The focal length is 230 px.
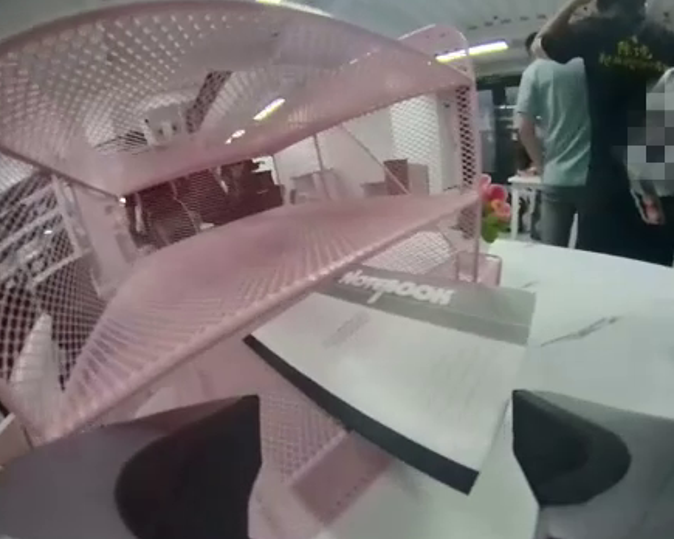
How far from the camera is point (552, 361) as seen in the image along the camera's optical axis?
0.17 meters

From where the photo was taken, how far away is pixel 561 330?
192mm

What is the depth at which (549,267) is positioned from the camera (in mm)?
308

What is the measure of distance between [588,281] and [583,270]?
1.66 inches

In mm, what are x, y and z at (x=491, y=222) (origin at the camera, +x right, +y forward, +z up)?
(254, 330, 83)

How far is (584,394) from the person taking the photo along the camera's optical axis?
0.398ft

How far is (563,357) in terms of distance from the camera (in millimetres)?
164

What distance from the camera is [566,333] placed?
186mm

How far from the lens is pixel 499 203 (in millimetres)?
315

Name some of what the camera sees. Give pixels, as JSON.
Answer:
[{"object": "notebook", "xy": [395, 358]}, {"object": "pink shelf", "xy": [242, 265]}]

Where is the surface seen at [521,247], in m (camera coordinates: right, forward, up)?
(0.384, 0.395, 0.053)

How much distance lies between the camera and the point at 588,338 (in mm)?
167
